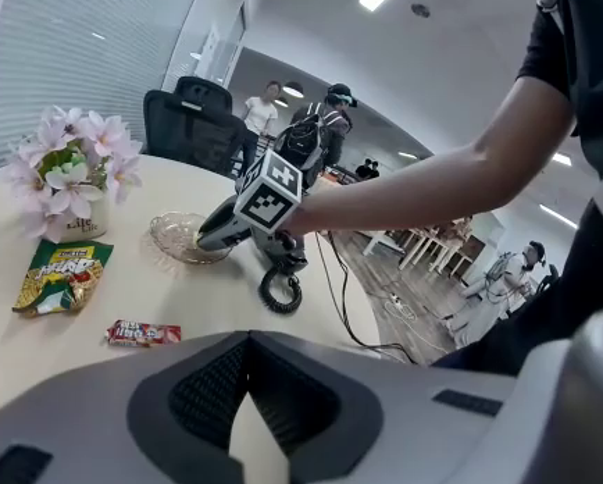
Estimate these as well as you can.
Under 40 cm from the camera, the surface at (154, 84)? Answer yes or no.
no
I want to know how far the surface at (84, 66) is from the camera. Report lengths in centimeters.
31.2
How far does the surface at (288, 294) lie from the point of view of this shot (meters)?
0.393
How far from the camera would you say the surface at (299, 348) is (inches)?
3.6
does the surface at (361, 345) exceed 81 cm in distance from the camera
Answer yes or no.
no
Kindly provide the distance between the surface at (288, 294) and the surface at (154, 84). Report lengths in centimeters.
133.7
